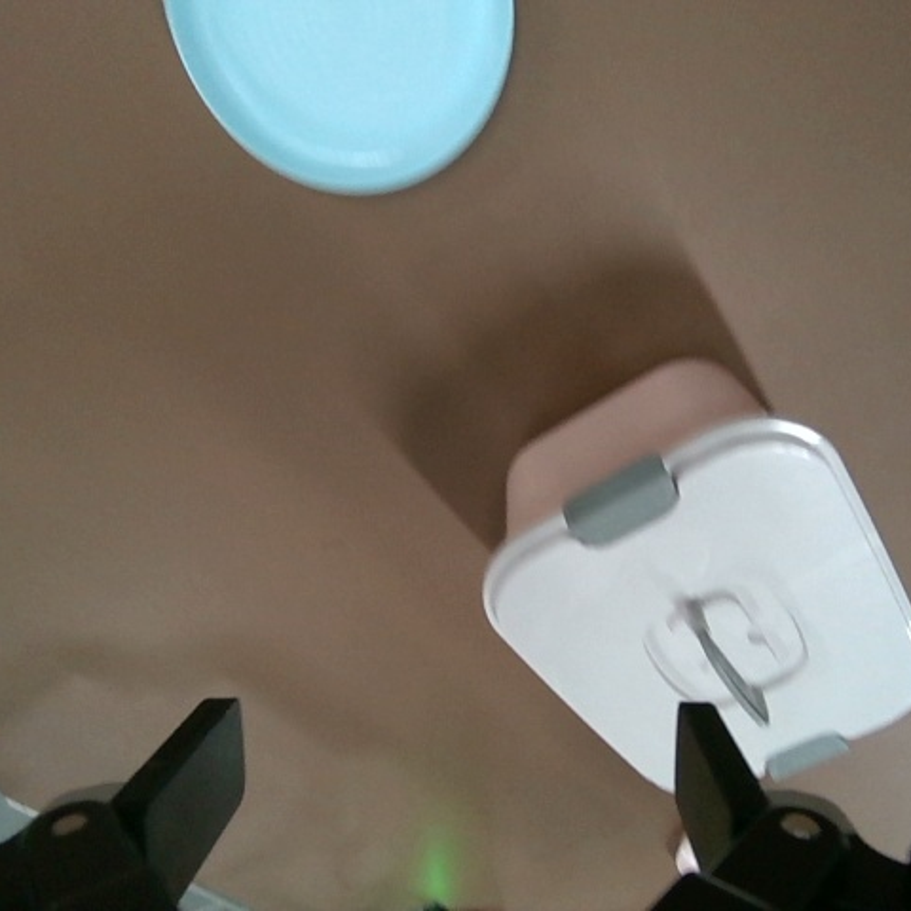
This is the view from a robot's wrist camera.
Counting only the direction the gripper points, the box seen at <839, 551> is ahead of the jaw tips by 11.7 in.
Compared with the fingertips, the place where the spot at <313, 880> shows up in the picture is lower.
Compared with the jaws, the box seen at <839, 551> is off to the right.
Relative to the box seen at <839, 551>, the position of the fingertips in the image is lower.
